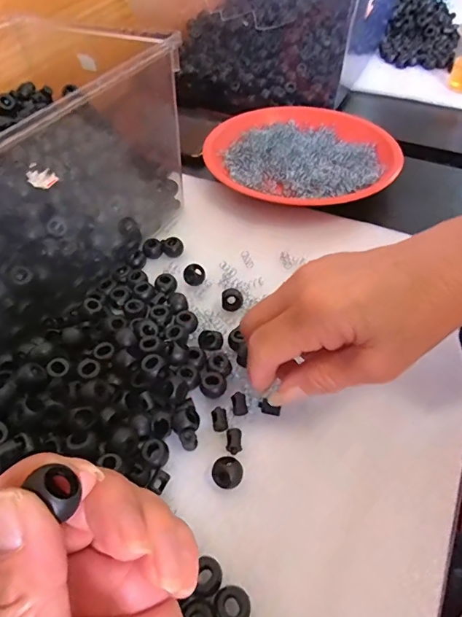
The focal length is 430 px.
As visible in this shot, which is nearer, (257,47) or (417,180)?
(417,180)

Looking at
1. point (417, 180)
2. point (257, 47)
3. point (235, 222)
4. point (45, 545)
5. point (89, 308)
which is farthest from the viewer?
point (257, 47)

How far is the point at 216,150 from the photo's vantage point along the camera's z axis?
0.45 meters

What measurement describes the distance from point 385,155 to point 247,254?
19.9 cm

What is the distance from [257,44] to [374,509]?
1.859 ft

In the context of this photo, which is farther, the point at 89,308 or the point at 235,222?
the point at 235,222

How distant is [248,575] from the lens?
22.7 cm

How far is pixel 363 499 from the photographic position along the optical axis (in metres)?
0.26

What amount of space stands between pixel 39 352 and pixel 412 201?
0.37 meters

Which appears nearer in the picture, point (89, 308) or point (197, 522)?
point (197, 522)

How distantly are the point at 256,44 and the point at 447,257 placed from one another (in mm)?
495

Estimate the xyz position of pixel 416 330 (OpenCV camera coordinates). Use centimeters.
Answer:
(8.8, 1.0, 20.6)

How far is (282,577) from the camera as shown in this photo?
22.8 cm

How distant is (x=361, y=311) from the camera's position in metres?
0.20

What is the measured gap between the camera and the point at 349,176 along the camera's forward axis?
1.391ft

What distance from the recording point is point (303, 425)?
28.2 cm

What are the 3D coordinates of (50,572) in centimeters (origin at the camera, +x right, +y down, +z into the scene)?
(-5.0, 7.3, 12.0)

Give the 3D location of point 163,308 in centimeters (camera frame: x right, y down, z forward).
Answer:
(-5.1, 0.0, 33.0)

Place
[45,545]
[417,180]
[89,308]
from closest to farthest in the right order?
[45,545]
[89,308]
[417,180]

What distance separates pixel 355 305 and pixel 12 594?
16.6 centimetres

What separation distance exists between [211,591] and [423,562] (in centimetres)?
11.2

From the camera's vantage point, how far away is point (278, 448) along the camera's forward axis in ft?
0.90

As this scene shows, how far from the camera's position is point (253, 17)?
2.060 feet
